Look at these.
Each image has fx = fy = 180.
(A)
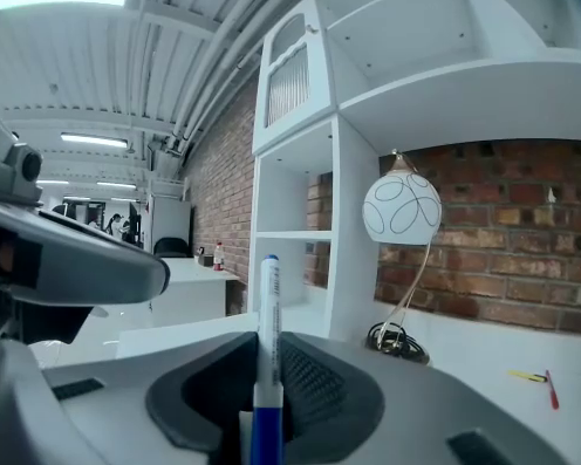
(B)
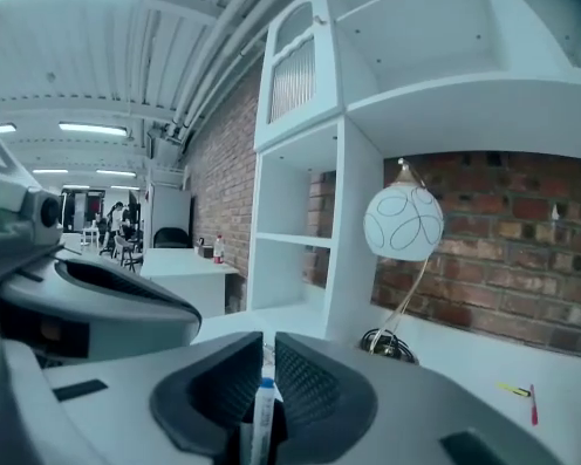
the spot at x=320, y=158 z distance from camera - 50.0 centimetres.
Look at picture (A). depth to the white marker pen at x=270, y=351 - 9.9 centimetres.
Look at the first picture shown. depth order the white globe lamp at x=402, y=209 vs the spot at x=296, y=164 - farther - The spot at x=296, y=164.
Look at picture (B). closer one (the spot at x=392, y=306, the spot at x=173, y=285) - The spot at x=392, y=306.
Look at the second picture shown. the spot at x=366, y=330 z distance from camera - 44.9 centimetres.
